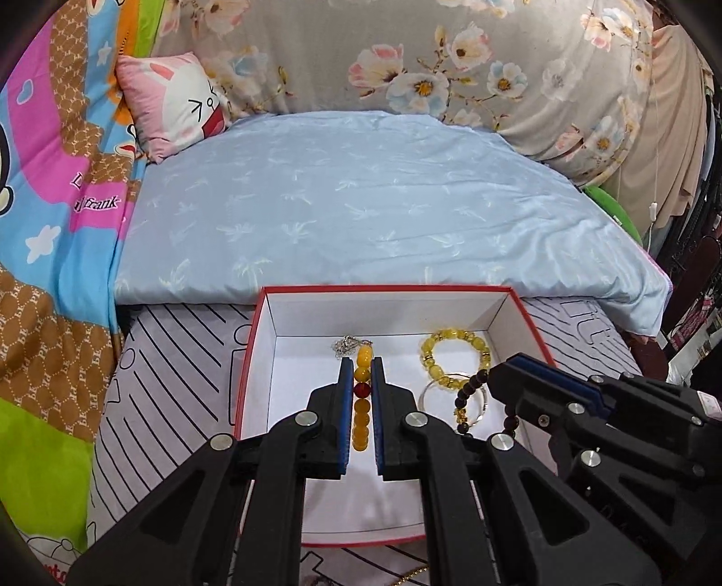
Estimate the camera's range to the spot at pixel [140, 307]. Roughly is fine.
=> 0.26 metres
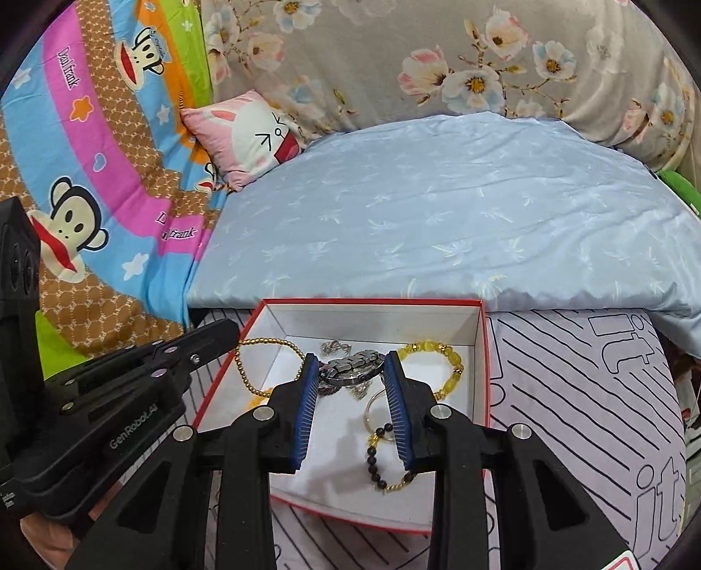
Estimate the camera's range to the spot at pixel [448, 94]. Roughly is fine.
=> 0.70 metres
